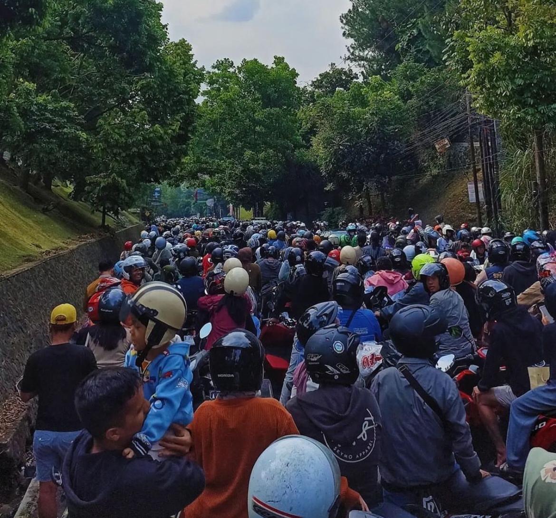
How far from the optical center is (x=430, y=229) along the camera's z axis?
14820 mm

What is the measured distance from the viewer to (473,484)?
337 centimetres

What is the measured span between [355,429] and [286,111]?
39.2 m

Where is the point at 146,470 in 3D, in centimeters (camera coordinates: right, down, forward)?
(-50, 80, 222)

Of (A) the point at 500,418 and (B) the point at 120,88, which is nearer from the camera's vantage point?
(A) the point at 500,418

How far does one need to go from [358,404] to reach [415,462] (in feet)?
1.72

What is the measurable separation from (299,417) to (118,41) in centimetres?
1780

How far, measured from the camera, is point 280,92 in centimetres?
4028

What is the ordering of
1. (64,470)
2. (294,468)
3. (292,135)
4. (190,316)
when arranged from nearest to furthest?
(294,468)
(64,470)
(190,316)
(292,135)

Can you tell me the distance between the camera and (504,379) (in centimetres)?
471

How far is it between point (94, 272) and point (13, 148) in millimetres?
4290

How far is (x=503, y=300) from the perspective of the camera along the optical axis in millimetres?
4570

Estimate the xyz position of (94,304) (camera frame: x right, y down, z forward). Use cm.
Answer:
(-161, 40, 514)

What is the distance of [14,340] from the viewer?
8.34 m

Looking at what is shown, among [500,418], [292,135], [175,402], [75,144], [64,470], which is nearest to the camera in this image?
[64,470]

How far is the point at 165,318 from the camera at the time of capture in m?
3.07

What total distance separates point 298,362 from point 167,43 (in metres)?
20.5

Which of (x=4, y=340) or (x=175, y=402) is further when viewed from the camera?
(x=4, y=340)

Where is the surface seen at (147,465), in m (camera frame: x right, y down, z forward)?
(-0.50, 0.79, 2.24)

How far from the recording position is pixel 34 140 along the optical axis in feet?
53.9

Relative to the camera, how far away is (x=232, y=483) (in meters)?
2.66

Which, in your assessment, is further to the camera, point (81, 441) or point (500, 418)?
point (500, 418)

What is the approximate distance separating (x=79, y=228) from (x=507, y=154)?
16.2m
